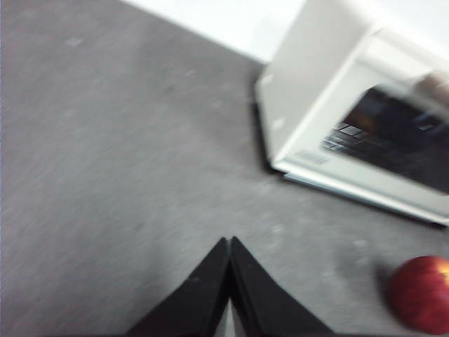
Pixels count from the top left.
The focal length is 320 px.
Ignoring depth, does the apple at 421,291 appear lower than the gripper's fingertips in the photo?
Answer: Yes.
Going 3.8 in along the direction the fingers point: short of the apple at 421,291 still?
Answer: yes
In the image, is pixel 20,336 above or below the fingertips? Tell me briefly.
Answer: In the image, pixel 20,336 is below the fingertips.
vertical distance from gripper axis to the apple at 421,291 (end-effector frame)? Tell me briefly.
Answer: Around 6.1 in down, I think.
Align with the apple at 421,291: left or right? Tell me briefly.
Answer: The apple at 421,291? right.
